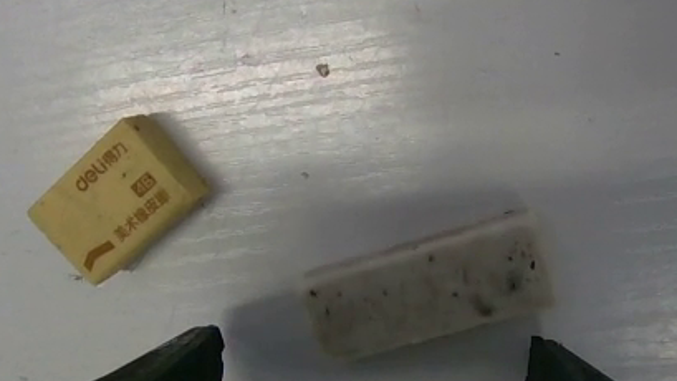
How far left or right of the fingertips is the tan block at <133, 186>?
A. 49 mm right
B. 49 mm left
B.
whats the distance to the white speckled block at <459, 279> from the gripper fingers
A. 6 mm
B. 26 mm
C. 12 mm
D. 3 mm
B.
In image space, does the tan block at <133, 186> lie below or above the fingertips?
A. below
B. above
B.
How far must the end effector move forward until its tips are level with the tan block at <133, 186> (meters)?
0.018 m.
